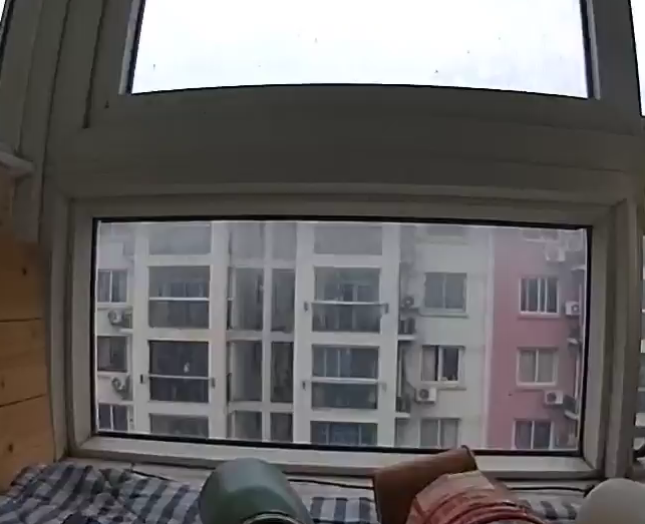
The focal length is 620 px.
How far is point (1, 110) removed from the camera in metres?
0.684

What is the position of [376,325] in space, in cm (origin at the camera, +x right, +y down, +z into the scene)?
(6.5, 7.6, 74.2)

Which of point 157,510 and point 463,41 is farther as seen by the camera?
point 463,41

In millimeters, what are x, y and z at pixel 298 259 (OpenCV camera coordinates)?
(-29, -3, 753)

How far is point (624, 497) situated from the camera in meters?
0.366

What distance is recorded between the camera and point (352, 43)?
72.2 cm

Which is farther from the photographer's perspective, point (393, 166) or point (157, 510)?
point (393, 166)

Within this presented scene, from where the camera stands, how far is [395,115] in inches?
26.98

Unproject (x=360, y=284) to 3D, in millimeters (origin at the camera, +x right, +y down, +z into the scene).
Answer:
(46, 27, 745)

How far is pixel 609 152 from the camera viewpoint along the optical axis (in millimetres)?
654

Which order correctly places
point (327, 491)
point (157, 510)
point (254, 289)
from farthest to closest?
point (254, 289)
point (327, 491)
point (157, 510)

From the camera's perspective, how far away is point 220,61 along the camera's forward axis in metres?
0.738

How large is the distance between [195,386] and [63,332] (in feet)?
0.595

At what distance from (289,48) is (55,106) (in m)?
0.304

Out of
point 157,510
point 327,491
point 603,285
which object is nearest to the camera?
point 157,510

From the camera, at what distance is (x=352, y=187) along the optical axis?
0.688 m

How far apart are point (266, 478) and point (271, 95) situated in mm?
446

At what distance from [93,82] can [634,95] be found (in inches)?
26.20

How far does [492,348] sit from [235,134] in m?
0.397

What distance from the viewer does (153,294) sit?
0.767m

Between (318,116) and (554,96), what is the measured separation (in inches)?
10.80

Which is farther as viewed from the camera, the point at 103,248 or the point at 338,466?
the point at 103,248

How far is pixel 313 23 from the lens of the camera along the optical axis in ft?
2.392
